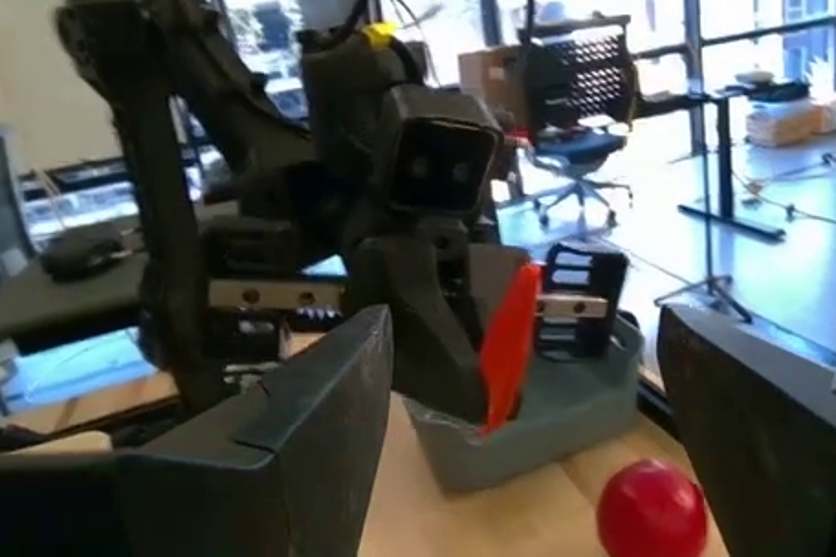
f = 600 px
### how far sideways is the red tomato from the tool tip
0.092 m right

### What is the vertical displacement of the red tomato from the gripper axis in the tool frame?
0.230 m down

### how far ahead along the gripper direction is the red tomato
0.180 m

